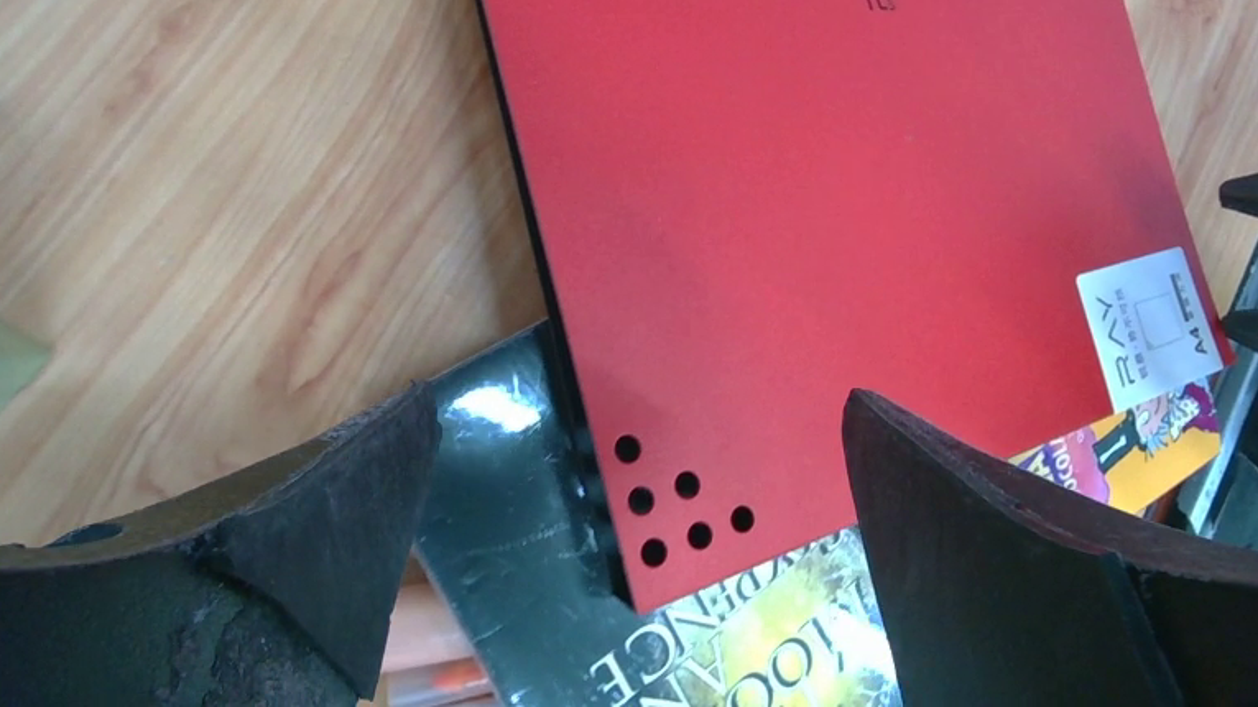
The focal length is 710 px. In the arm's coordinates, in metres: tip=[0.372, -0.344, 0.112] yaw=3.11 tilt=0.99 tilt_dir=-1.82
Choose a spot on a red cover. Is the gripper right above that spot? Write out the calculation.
Red cover: pixel (834, 119)
Where the gripper would land: (578, 391)
Gap right in the picture ≈ 0.093 m
Gap up in the picture ≈ 0.095 m
Picture right, in the arm's axes = (cos(yaw), sin(yaw)) = (cos(3.11), sin(3.11)) = (-1.000, 0.032)
Picture up, in the arm's axes = (-sin(yaw), cos(yaw)) = (-0.032, -1.000)
Move = gap right × picture right + gap up × picture up = 0.093 × (-1.000, 0.032) + 0.095 × (-0.032, -1.000) = (-0.096, -0.092) m
Target = tip + move = (0.372, -0.344) + (-0.096, -0.092) = (0.276, -0.436) m
Length of the move = √((-0.096)² + (-0.092)²) = 0.133 m
Lined up (within 0.02 m)? 0.133 ≥ 0.02, so no
